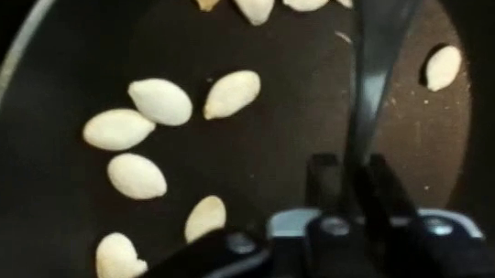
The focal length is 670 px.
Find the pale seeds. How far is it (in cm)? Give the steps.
Pixel: (160, 101)
Edges: (129, 85), (191, 116)
Apparent size = sqrt((191 - 129)**2 + (116 - 85)**2) = 69 px
Physical size ~ 2.1 cm
Distance from the camera = focal length * physical size / apparent size = 670 * 2.1 / 69 = 20.4 cm
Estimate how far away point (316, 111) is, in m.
0.219
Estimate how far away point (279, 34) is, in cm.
20.6
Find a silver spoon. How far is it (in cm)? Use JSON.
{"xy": [379, 28], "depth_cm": 14.8}
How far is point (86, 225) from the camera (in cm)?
20.1
